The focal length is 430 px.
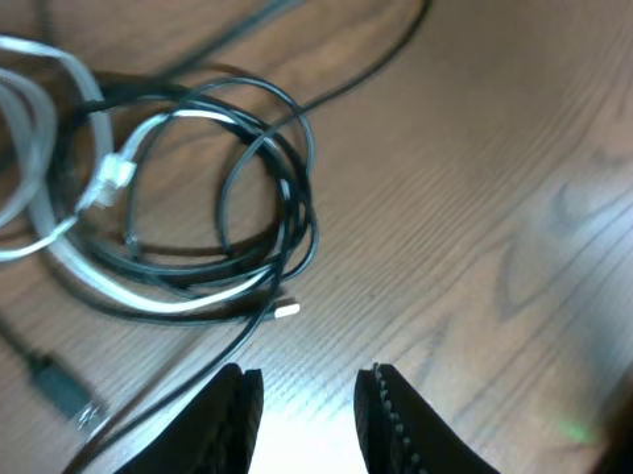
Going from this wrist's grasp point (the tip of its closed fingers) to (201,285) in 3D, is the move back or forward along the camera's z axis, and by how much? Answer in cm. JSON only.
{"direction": "forward", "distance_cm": 14.1}

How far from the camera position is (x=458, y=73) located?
1.062 ft

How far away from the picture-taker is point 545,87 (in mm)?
360

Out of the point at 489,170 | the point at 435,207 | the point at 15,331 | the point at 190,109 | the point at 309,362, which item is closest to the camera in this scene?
the point at 15,331

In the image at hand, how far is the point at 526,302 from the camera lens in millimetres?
335

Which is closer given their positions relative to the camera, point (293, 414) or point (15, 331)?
point (15, 331)

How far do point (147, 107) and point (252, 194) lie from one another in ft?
0.246

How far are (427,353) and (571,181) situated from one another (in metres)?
0.203

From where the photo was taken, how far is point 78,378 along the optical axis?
21.1 cm

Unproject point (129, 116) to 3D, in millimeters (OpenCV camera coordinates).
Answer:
(-101, -65, 229)

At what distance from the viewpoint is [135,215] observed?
0.227 m

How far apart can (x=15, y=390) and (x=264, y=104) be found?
0.656 feet

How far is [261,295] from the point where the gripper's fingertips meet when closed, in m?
0.159

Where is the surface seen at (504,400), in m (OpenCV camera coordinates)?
(0.140, 0.122, 0.319)

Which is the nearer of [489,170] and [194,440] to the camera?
[194,440]

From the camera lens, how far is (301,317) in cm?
26.0

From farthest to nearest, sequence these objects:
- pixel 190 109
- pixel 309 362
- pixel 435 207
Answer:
pixel 435 207 > pixel 309 362 > pixel 190 109

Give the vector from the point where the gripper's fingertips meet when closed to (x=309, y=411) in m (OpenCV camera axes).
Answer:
(-0.002, 0.072, 0.163)

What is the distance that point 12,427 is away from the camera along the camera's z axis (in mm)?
198

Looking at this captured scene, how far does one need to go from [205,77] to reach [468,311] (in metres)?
0.237

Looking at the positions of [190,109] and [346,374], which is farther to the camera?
[346,374]

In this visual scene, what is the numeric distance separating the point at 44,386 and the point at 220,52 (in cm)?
20.3

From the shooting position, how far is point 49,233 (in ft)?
0.689

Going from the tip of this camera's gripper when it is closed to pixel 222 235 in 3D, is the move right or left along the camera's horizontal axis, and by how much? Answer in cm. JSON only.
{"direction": "left", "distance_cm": 5.1}

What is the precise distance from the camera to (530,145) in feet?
1.143

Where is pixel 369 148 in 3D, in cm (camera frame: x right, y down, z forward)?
(3.6, -6.0, 28.8)

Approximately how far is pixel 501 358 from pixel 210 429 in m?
0.303
